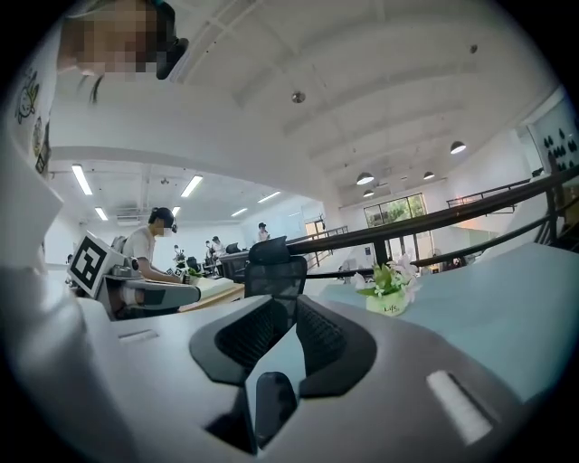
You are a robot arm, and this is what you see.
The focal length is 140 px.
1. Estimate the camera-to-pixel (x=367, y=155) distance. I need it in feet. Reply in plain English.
12.8 ft or so.
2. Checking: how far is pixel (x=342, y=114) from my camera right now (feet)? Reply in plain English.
Roughly 8.2 ft.
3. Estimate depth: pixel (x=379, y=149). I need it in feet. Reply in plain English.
I'd estimate 11.8 ft.
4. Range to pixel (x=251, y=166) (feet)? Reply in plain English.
Around 6.8 ft.
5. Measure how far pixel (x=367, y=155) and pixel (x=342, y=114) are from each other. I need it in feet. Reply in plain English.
About 6.6 ft apart.
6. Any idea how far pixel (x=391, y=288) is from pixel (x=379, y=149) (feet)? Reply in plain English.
About 16.5 ft.
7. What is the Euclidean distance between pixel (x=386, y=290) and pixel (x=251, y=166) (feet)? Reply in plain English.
Somewhere around 7.5 ft.
